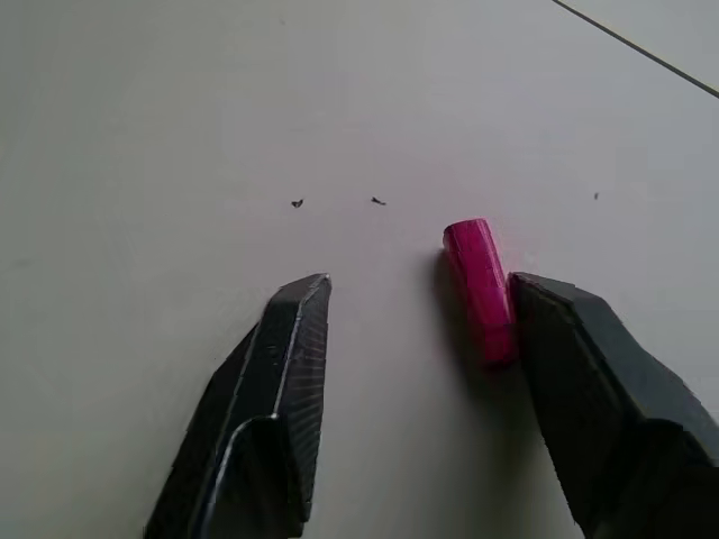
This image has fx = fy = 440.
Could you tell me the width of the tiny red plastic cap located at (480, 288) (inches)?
0.4 inches
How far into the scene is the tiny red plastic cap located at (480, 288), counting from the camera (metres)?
0.098 metres
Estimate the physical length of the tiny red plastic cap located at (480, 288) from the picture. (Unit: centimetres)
3.5 centimetres
